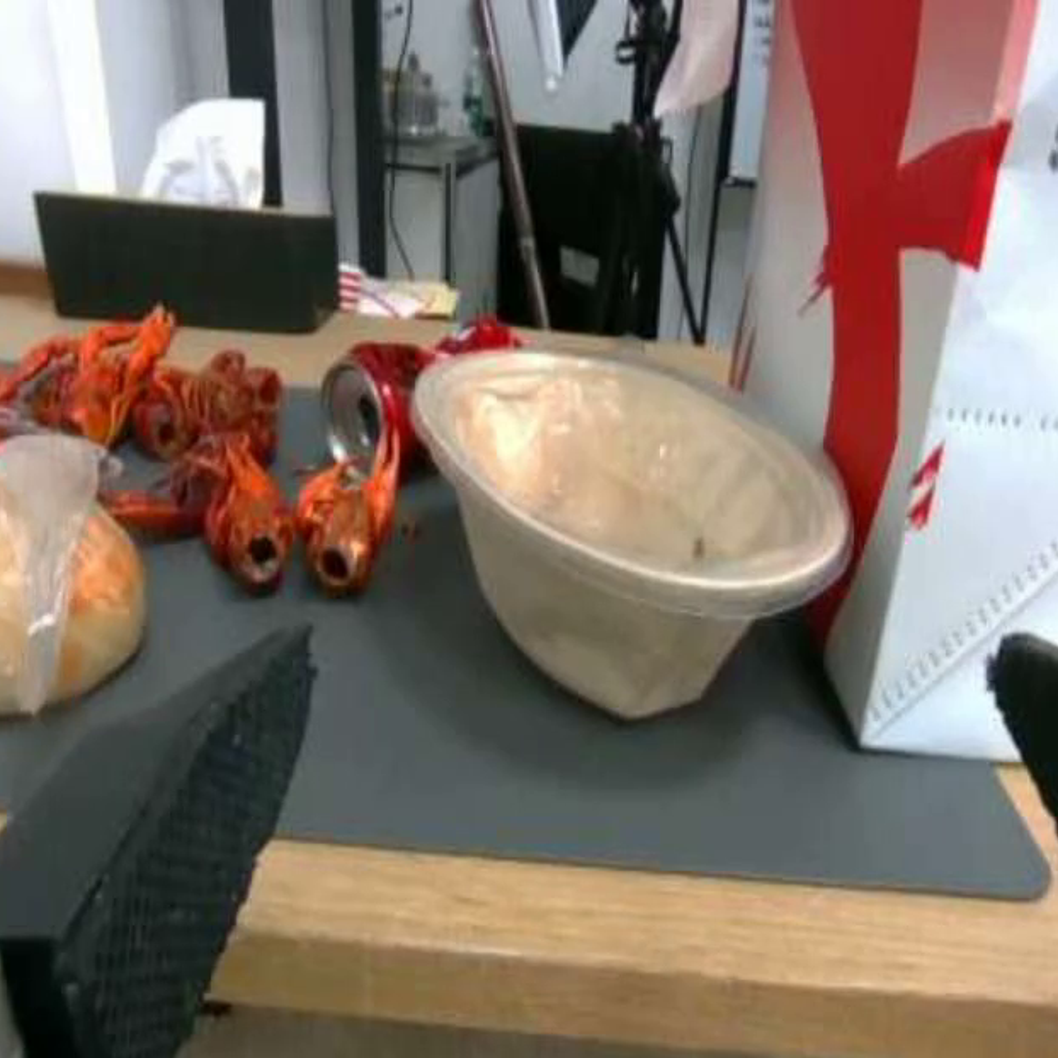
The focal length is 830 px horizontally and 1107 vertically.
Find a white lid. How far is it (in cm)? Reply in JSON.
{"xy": [631, 465], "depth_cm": 39.9}
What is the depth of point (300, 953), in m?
0.224
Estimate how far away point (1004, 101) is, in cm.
22.3
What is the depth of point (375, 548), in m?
0.377
